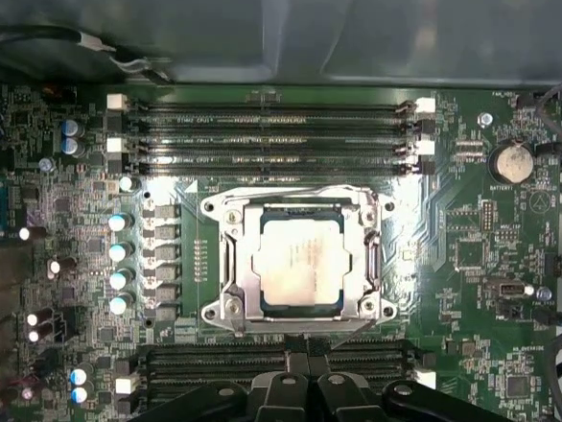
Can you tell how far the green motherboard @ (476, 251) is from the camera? Approximately 8.1 in.
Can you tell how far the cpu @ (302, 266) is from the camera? Approximately 7.6 in.
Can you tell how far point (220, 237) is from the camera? Approximately 7.7 in.
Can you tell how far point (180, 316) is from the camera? Approximately 7.9 in.
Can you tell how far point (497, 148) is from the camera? Approximately 8.0 in.
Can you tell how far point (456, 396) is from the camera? Approximately 8.2 in.
